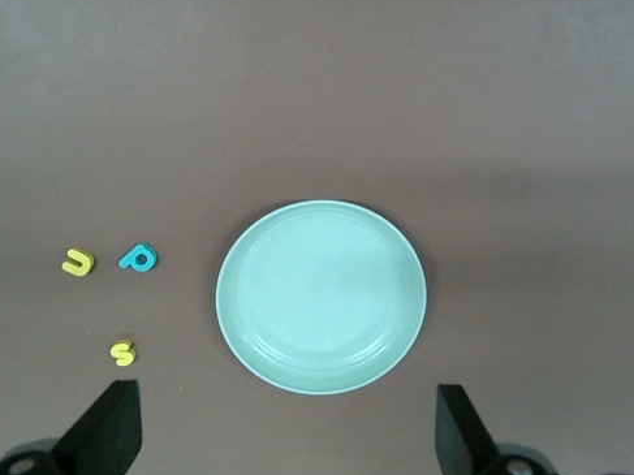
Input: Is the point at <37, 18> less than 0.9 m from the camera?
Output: Yep
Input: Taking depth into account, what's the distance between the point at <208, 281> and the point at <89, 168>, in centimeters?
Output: It's about 15.3 cm.
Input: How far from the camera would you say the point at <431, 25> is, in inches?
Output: Somewhere near 16.8 in.
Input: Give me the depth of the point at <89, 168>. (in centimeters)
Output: Around 46.1 cm.
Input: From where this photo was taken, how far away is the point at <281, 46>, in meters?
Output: About 0.431 m.
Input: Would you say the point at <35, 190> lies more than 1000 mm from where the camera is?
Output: Nope
